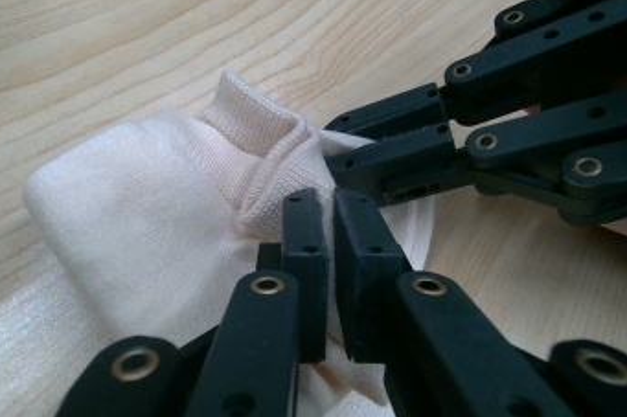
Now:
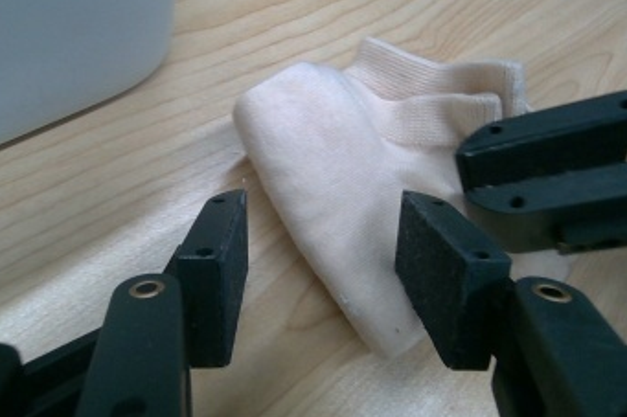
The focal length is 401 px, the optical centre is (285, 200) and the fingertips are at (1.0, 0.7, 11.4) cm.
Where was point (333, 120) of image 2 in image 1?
[156, 197]
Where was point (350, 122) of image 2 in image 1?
[179, 197]
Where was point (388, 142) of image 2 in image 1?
[233, 213]
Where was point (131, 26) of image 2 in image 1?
out of view
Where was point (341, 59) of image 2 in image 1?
[201, 103]
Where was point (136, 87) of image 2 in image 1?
out of view
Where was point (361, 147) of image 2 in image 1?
[193, 227]
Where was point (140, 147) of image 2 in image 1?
out of view
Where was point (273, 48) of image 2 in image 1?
[117, 99]
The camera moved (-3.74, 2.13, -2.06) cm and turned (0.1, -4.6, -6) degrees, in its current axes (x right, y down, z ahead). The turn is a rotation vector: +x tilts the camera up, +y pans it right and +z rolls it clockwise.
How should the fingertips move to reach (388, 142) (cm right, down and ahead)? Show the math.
Same point in image 1: (233, 213)
Lens distortion: small
With the camera's turn undone = (233, 213) rotated by (-0.1, 4.6, 6) degrees = (264, 210)
Shift in x = 264 - 388 = -124 px
Pixels from centre = 264 - 285 = -21 px
Depth = (focal length * move right - pixels from centre * move ahead) / shift = (401 * (-3.74) - (-21) * (-2.06)) / (-124) = (-1499.74 - 43.26) / (-124) = -1543 / (-124) = 12.4 cm
Right of the camera = (x - centre x) * depth / focal length = (388 - 285) * 12.4 / 401 = 3.2 cm
Down from the camera = (y - centre y) * depth / focal length = (142 - 200) * 12.4 / 401 = -1.8 cm
Offset = (right, down, depth) - fingertips = (3.2, -1.8, 12.4) - (1.0, 0.7, 11.4) = (2.2, -2.5, 1.0) cm
Would closing now pinch that exact spot? no
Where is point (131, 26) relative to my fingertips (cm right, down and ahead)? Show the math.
Same point in image 1: out of view, so can't triangulate
Depth: about 11.4 cm
Right of the camera = (x - centre x) * depth / focal length = (131 - 285) * 11.4 / 401 = -4.4 cm
Down from the camera = (y - centre y) * depth / focal length = (26 - 200) * 11.4 / 401 = -4.9 cm
Offset = (right, down, depth) - fingertips = (-4.4, -4.9, 11.4) - (1.0, 0.7, 11.4) = (-5.4, -5.6, 0.0) cm
Would closing now pinch that exact spot? no
